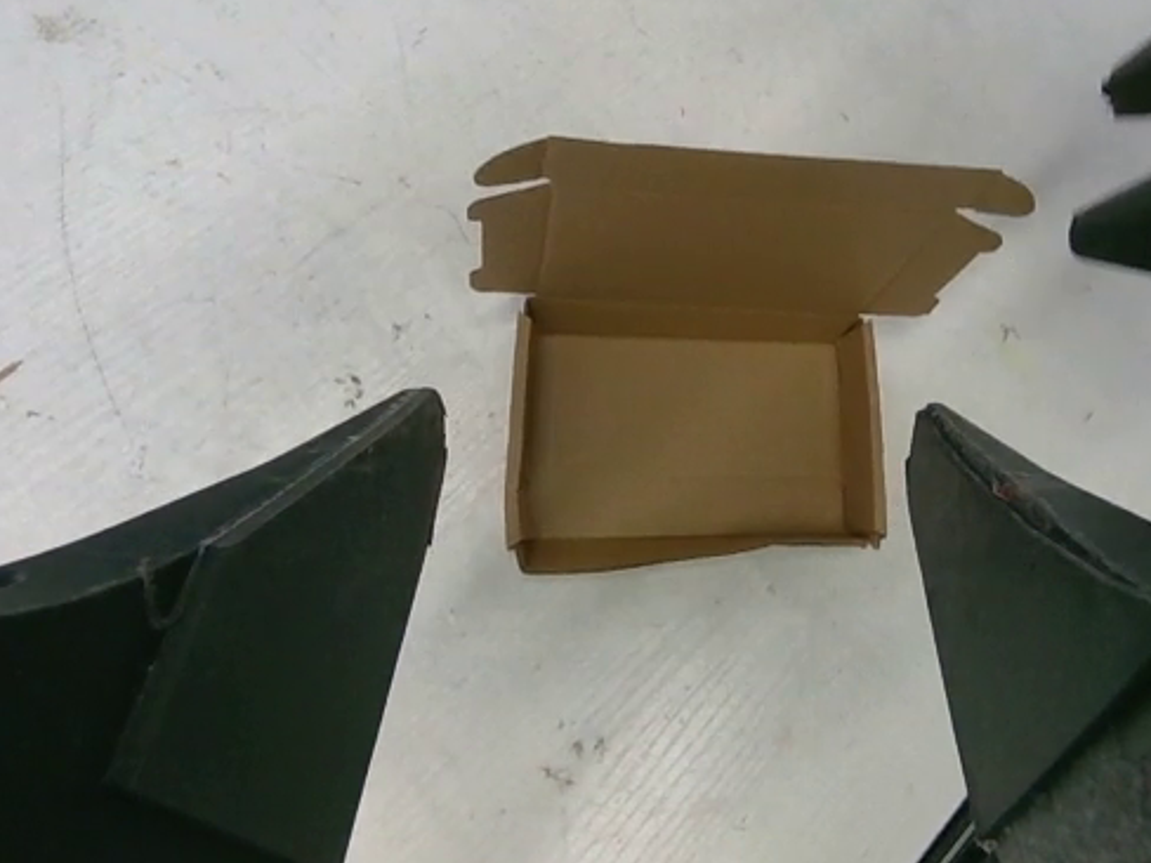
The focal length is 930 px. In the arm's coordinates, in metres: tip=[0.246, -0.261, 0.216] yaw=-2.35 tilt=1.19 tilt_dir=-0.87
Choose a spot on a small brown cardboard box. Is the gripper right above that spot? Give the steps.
Small brown cardboard box: pixel (694, 418)
Spot straight below the gripper: (569, 511)
Error right in the image ≈ 0.045 m
Error up in the image ≈ 0.036 m
Image right, in the arm's axes = (cos(yaw), sin(yaw)) = (cos(-2.35), sin(-2.35)) = (-0.703, -0.711)
Image up, in the arm's axes = (-sin(yaw), cos(yaw)) = (0.711, -0.703)
Move = error right × image right + error up × image up = 0.045 × (-0.703, -0.711) + 0.036 × (0.711, -0.703) = (-0.006, -0.057) m
New position = tip + move = (0.246, -0.261) + (-0.006, -0.057) = (0.240, -0.318) m
Length of the move = √((-0.006)² + (-0.057)²) = 0.057 m
Lined up (within 0.02 m)? 0.057 ≥ 0.02, so no
